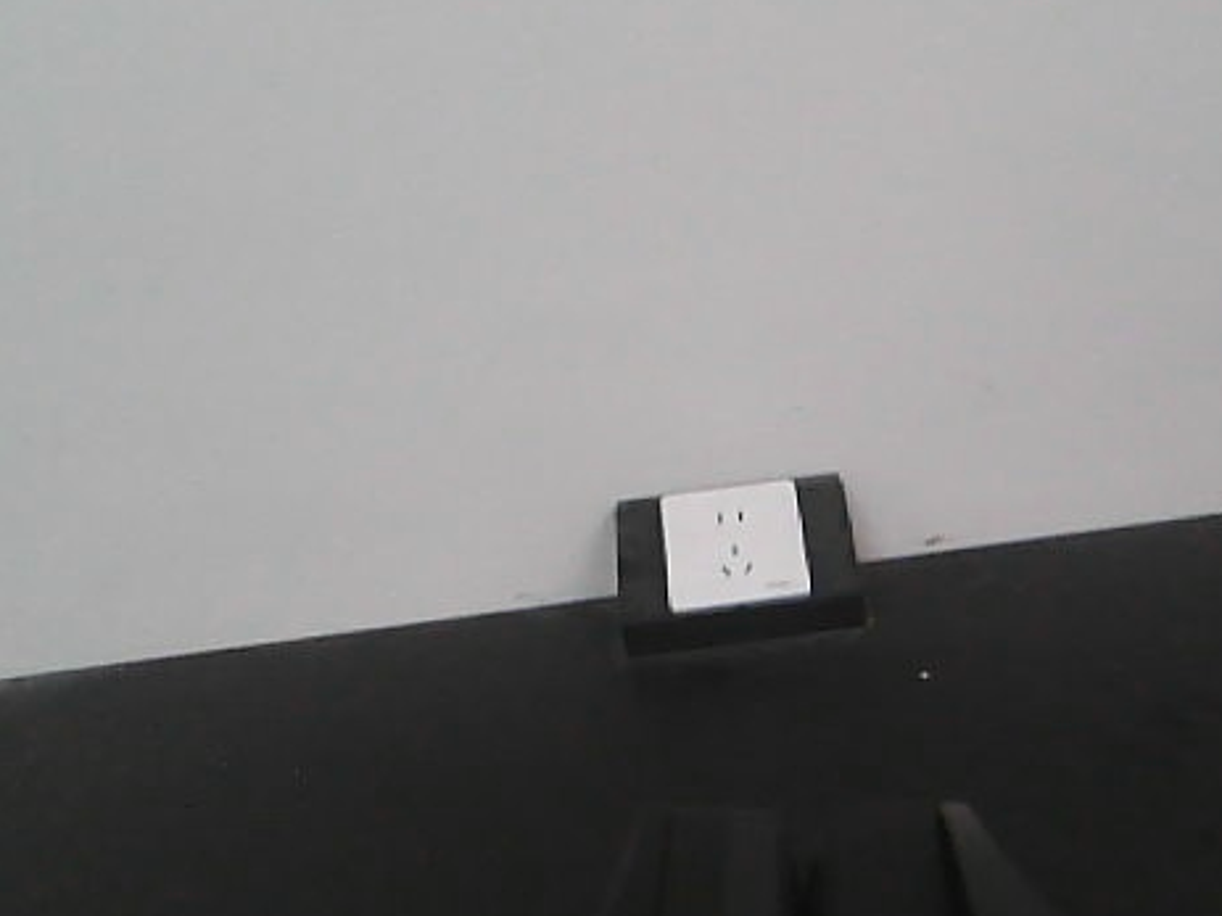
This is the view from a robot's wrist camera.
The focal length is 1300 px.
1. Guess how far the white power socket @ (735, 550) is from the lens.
79.1 centimeters
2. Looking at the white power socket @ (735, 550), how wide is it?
8.5 centimeters
